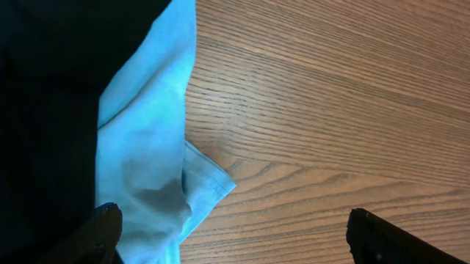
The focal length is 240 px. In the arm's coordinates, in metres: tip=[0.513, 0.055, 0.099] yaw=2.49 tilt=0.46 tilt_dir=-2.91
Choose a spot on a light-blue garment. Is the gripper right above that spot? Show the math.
Light-blue garment: pixel (165, 183)
Spot straight below the gripper: (197, 162)
Error right in the picture ≈ -0.025 m
Error up in the picture ≈ -0.012 m
Picture right, in the arm's axes = (cos(yaw), sin(yaw)) = (cos(2.49), sin(2.49)) = (-0.795, 0.606)
Picture up, in the arm's axes = (-sin(yaw), cos(yaw)) = (-0.606, -0.795)
Move = error right · picture right + error up · picture up = -0.025 · (-0.795, 0.606) + (-0.012) · (-0.606, -0.795) = (0.027, -0.006) m
New position = tip + move = (0.513, 0.055) + (0.027, -0.006) = (0.540, 0.049) m
Length of the move = √(0.027² + (-0.006)²) = 0.028 m
Lined up (within 0.02 m)? 0.028 ≥ 0.02, so no
